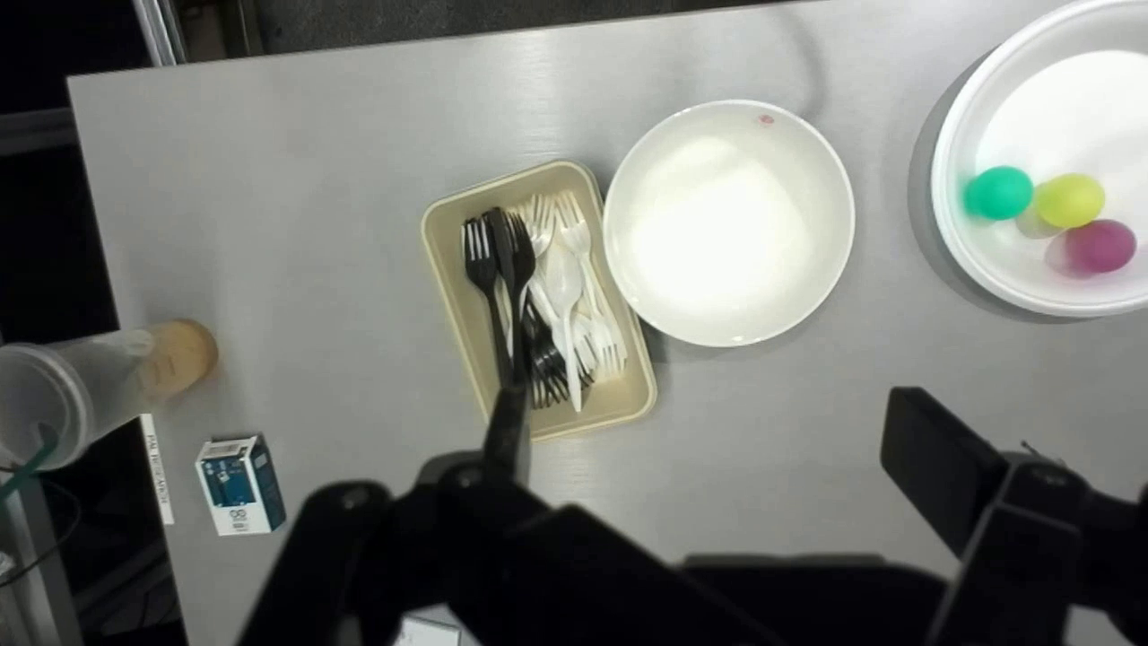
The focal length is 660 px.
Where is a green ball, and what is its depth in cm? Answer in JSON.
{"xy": [1000, 193], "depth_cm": 47.9}
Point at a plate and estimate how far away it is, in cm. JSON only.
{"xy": [1031, 107], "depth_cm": 48.8}
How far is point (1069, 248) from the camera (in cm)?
50.3
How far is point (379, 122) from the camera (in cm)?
58.1
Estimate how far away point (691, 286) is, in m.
0.541
